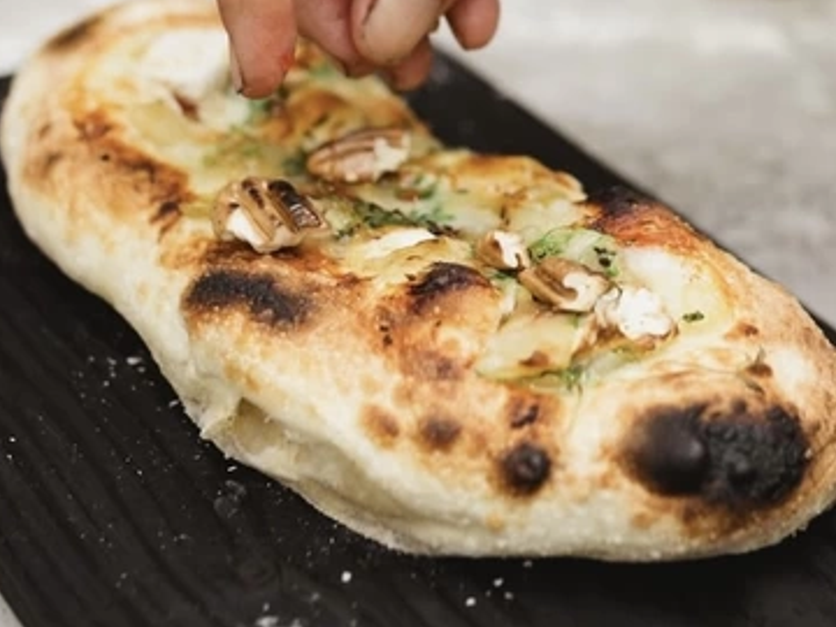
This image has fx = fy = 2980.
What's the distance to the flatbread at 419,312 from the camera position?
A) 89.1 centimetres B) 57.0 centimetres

B

